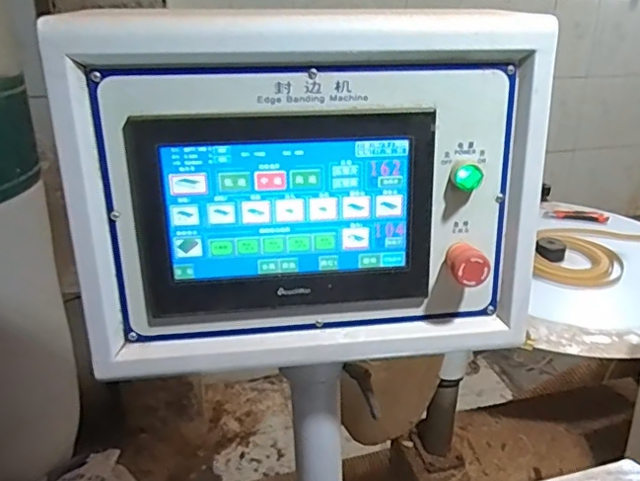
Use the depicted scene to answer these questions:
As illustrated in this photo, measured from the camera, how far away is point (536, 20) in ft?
1.599

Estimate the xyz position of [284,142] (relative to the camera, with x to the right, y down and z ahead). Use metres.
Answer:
(-0.031, -0.088, 0.507)

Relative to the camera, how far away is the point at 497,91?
51.1 cm

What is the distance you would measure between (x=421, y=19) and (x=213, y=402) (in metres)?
1.966

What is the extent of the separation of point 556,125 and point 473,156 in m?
1.950

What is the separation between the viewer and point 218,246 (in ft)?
1.744

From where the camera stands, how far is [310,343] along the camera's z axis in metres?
0.576

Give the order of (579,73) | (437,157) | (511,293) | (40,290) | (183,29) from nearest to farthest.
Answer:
(183,29)
(437,157)
(511,293)
(40,290)
(579,73)

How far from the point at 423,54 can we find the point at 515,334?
0.994 ft

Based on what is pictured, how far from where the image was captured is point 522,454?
119.2 cm

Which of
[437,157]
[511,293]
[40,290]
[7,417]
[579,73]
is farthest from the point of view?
[579,73]

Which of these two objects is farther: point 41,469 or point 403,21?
point 41,469

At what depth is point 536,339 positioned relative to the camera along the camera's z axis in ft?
3.342

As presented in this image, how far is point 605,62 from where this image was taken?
222.7cm

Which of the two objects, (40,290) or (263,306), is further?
(40,290)

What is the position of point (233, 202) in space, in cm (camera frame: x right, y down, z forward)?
(-7.9, -3.5, 52.1)

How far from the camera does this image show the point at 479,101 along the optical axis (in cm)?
51.3

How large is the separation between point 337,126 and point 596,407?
1.105 metres

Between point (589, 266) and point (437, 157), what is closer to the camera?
point (437, 157)

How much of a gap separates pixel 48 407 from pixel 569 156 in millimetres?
2134

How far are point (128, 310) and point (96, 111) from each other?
7.35 inches

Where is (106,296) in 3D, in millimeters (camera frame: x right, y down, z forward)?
(-198, 52, 536)

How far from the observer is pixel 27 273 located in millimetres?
1345
